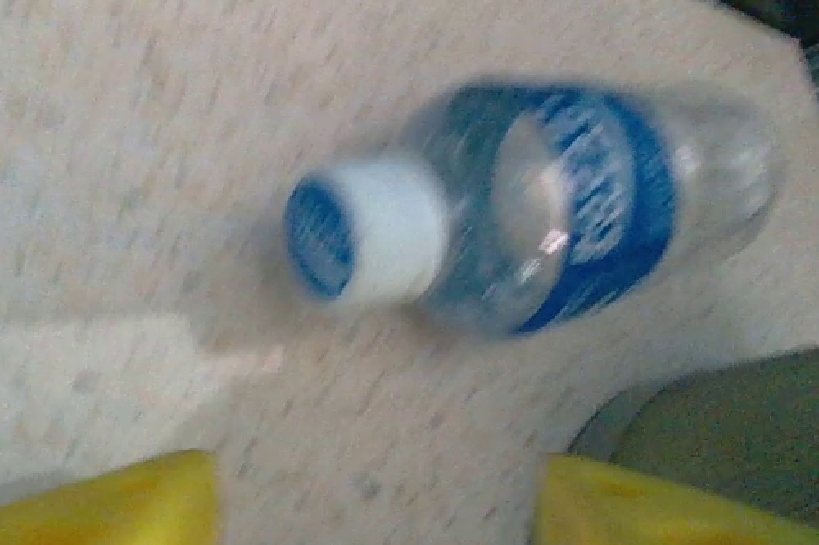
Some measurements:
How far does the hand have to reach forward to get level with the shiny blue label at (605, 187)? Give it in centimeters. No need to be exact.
6
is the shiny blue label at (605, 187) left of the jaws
Nope.
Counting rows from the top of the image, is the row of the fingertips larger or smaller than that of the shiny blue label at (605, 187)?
Larger.
